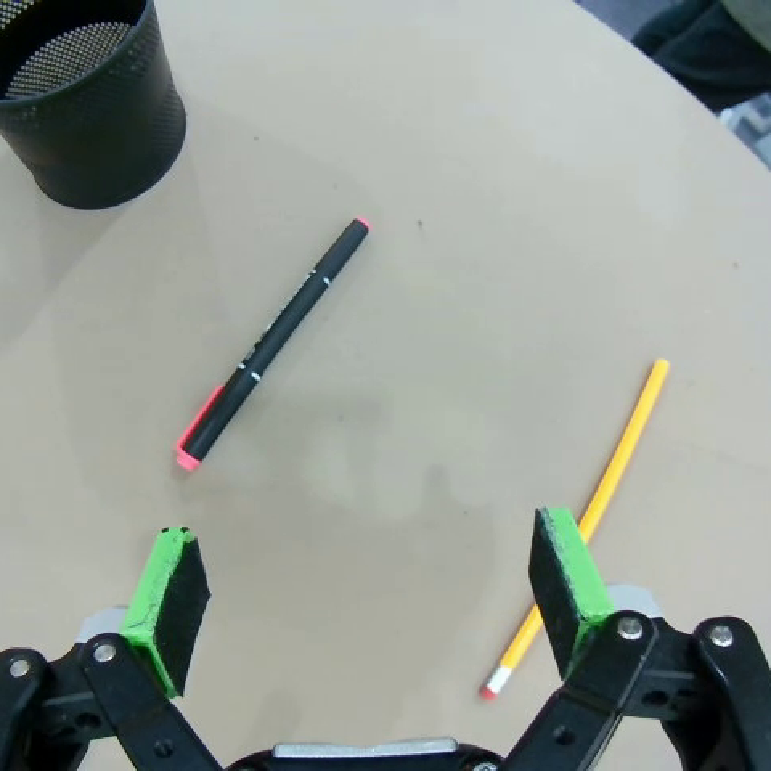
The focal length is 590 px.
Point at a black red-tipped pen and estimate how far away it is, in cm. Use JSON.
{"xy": [272, 341], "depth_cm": 24.1}
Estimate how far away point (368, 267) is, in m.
0.257
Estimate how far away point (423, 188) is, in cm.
26.3
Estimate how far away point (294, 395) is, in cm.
24.7
